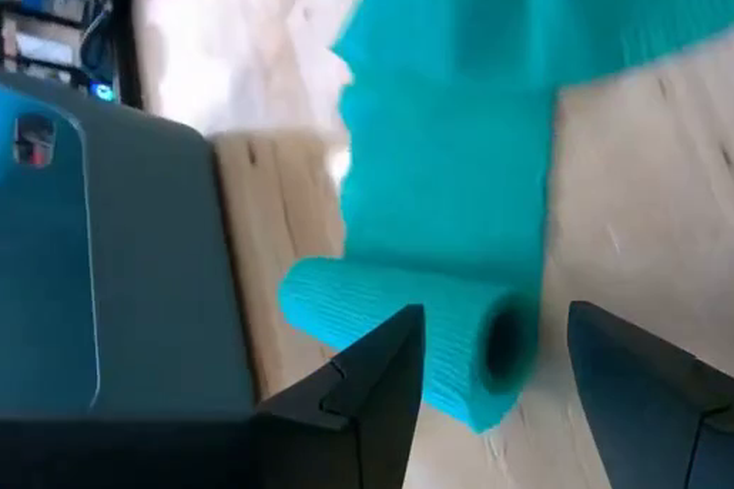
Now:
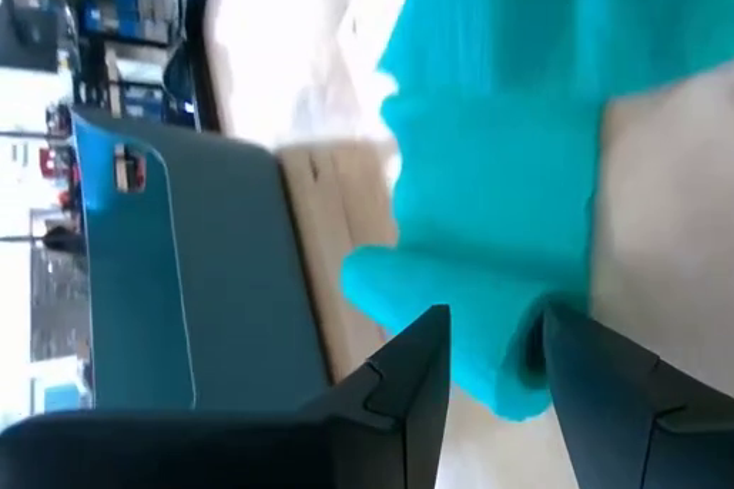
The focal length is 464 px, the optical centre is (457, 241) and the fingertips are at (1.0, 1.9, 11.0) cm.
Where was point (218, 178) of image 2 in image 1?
[143, 156]
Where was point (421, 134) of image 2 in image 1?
[375, 123]
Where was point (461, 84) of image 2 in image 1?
[418, 70]
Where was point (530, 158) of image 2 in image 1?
[479, 148]
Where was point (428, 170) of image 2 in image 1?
[380, 162]
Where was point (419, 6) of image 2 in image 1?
out of view
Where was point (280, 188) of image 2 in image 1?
[212, 183]
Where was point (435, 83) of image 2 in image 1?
[393, 68]
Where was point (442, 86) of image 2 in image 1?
[400, 71]
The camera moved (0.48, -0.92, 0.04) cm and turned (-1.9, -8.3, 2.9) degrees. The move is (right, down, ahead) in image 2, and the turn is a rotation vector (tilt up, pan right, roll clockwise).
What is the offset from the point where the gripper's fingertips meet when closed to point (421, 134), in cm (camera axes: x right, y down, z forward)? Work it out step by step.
Same point in image 1: (375, 123)
Lens distortion: small
Corrected for the turn = (375, 123) rotated by (1.9, 8.3, -2.9) degrees = (436, 111)
Shift in y = 111 - 134 = -23 px
Pixels from centre = 111 - 241 = -130 px
Depth = (focal length * move down - pixels from centre * move ahead) / shift = (464 * (-0.92) - (-130) * 0.04) / (-23) = (-426.88 - (-5.2)) / (-23) = -421.68 / (-23) = 18.3 cm
Right of the camera = (x - centre x) * depth / focal length = (421 - 457) * 18.3 / 464 = -1.4 cm
Down from the camera = (y - centre y) * depth / focal length = (134 - 241) * 18.3 / 464 = -4.2 cm
Offset = (right, down, depth) - fingertips = (-1.4, -4.2, 18.3) - (1.0, 1.9, 11.0) = (-2.4, -6.1, 7.3) cm
Is that point where the fingertips would close? no
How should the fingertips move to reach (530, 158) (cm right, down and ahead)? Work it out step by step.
Same point in image 1: (479, 148)
Lens distortion: small
Corrected for the turn = (479, 148) rotated by (1.9, 8.3, -2.9) degrees = (542, 127)
Shift in y = 127 - 158 = -31 px
Pixels from centre = 127 - 241 = -114 px
Depth = (focal length * move down - pixels from centre * move ahead) / shift = (464 * (-0.92) - (-114) * 0.04) / (-31) = (-426.88 - (-4.56)) / (-31) = -422.32 / (-31) = 13.6 cm
Right of the camera = (x - centre x) * depth / focal length = (530 - 457) * 13.6 / 464 = 2.1 cm
Down from the camera = (y - centre y) * depth / focal length = (158 - 241) * 13.6 / 464 = -2.4 cm
Offset = (right, down, depth) - fingertips = (2.1, -2.4, 13.6) - (1.0, 1.9, 11.0) = (1.1, -4.3, 2.6) cm
Is that point where the fingertips would close? no
